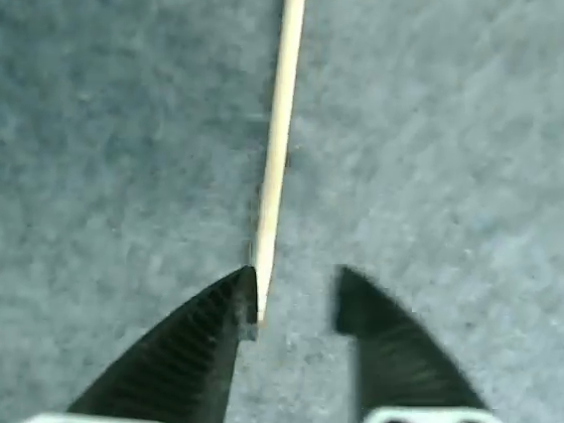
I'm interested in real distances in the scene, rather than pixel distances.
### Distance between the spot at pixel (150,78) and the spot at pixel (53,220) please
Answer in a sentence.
The vector from the spot at pixel (150,78) to the spot at pixel (53,220) has a length of 0.05 m.

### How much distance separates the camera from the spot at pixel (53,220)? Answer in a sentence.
The distance from the camera to the spot at pixel (53,220) is 0.14 m.

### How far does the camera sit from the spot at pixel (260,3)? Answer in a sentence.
The spot at pixel (260,3) lies at roughly 0.14 m from the camera.

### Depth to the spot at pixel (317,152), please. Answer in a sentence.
The range from the camera to the spot at pixel (317,152) is 0.15 m.

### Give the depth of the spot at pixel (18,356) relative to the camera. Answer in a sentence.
In camera coordinates, the spot at pixel (18,356) has a depth of 0.15 m.

